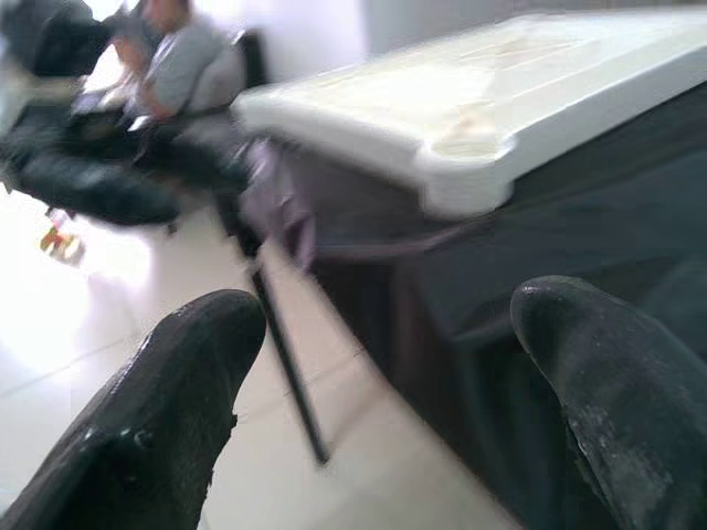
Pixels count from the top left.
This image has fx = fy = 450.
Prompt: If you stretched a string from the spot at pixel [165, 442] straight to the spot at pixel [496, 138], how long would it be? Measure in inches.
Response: That's roughly 9.8 in.

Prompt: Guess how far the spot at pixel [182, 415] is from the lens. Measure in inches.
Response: 2.6 in or so.

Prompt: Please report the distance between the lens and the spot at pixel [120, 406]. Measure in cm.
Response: The depth is 6.0 cm.

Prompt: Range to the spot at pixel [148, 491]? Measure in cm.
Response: That's 6.0 cm.

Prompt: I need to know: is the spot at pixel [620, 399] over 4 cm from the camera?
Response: yes

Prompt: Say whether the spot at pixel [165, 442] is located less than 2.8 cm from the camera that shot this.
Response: no

